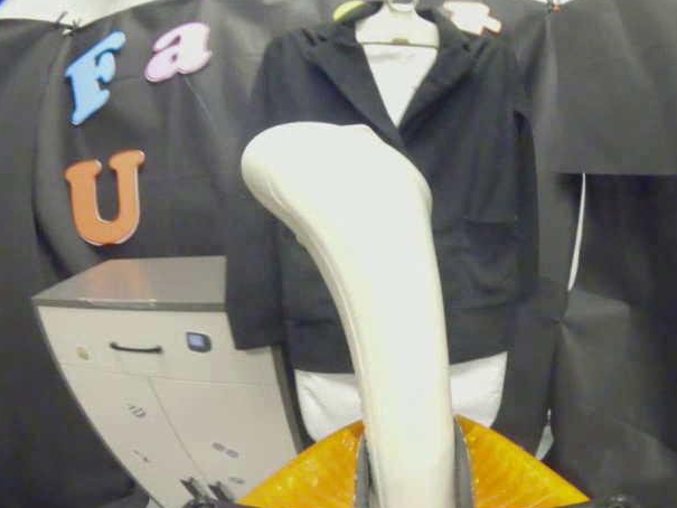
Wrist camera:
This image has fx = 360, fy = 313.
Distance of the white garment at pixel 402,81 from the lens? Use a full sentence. The white garment at pixel 402,81 appears at a camera distance of 47.6 centimeters.
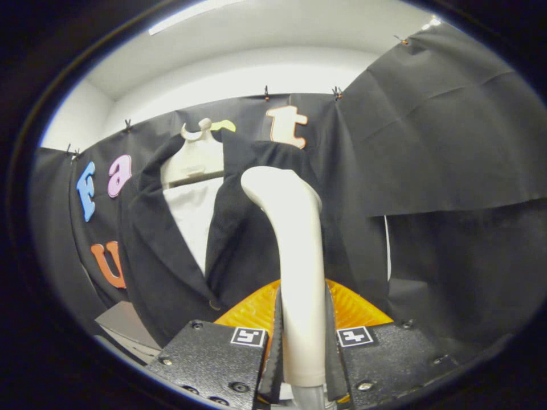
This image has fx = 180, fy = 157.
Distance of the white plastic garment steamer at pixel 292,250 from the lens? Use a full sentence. The white plastic garment steamer at pixel 292,250 appears at a camera distance of 11.9 centimeters.
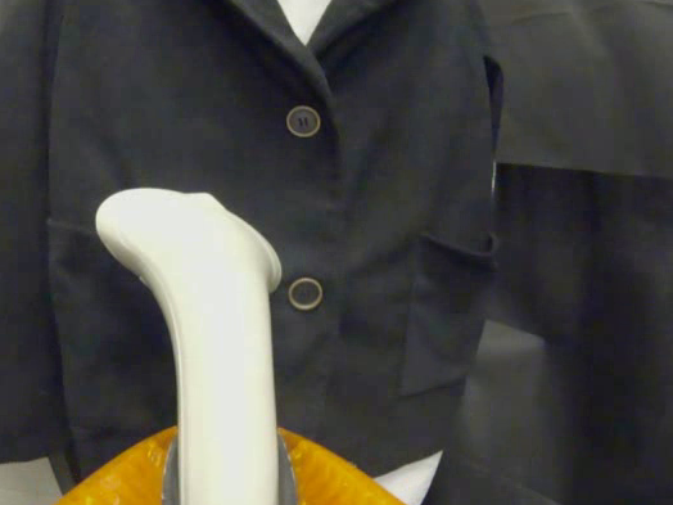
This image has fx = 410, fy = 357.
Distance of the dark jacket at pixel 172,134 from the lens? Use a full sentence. The dark jacket at pixel 172,134 appears at a camera distance of 22.7 centimeters.
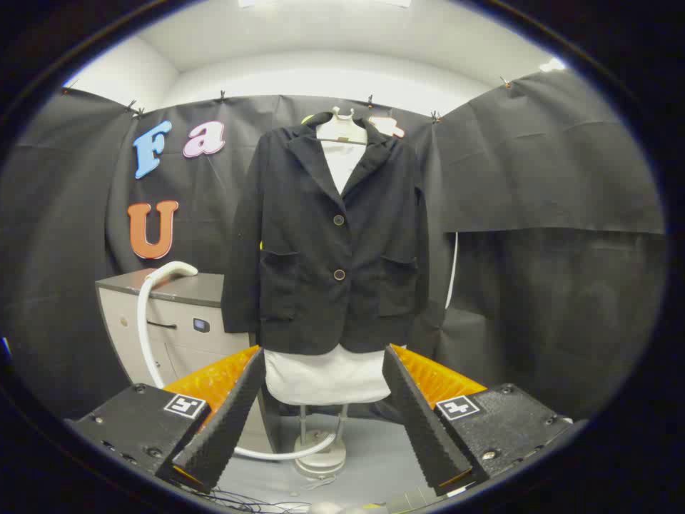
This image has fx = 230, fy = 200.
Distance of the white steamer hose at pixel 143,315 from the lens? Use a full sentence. The white steamer hose at pixel 143,315 appears at a camera distance of 35.0 centimeters.
